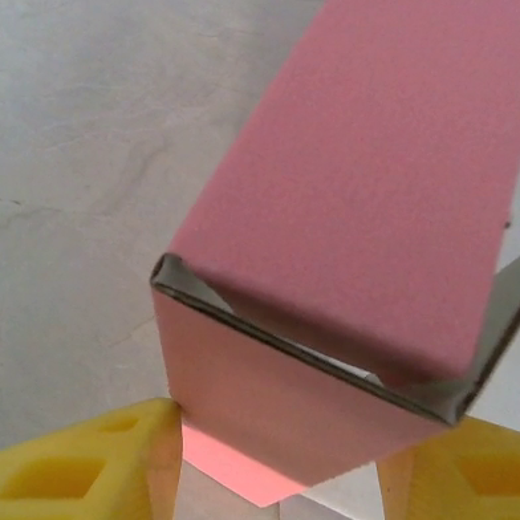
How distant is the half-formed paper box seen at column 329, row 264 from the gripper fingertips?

2.0 in.

